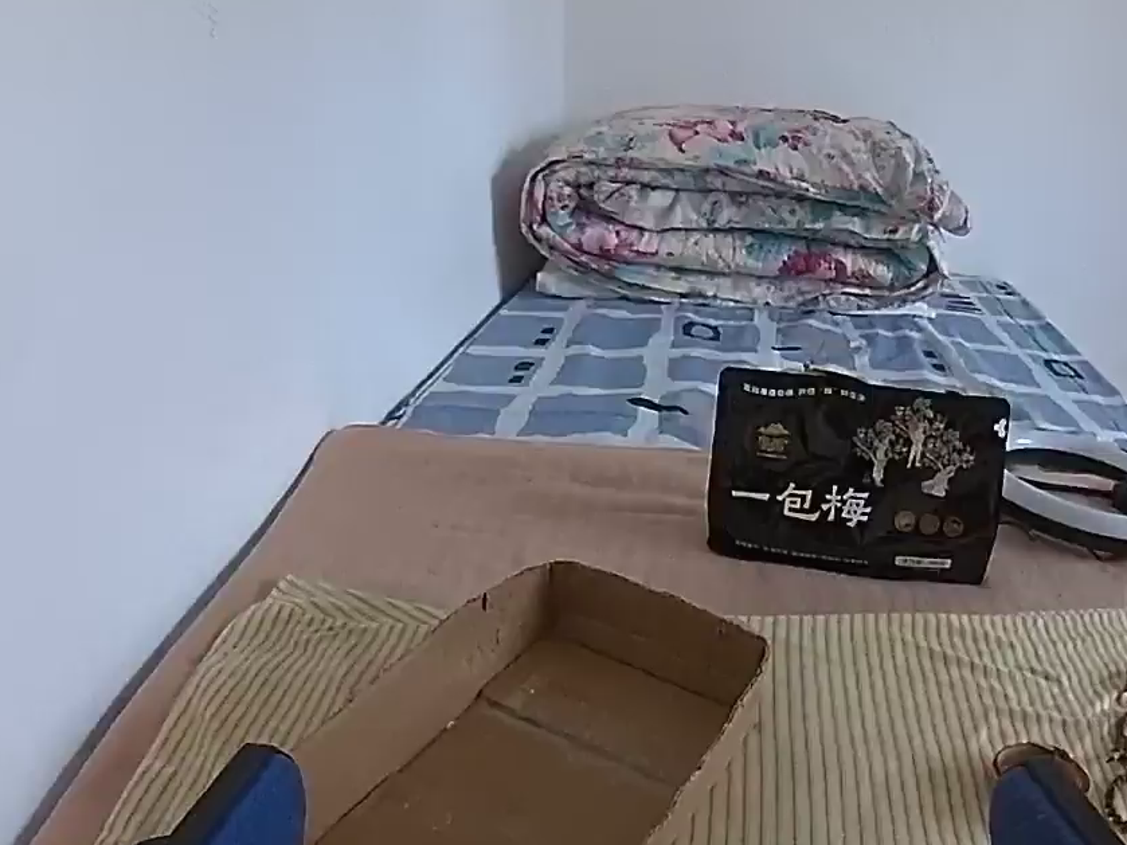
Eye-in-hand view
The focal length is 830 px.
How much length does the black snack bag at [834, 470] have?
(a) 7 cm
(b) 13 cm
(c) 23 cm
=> (c)
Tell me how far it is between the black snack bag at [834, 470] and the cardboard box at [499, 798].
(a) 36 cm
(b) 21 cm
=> (a)
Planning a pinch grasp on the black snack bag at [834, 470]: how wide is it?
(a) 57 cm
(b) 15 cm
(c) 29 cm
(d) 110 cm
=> (b)
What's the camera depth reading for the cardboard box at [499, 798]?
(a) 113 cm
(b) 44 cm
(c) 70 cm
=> (b)
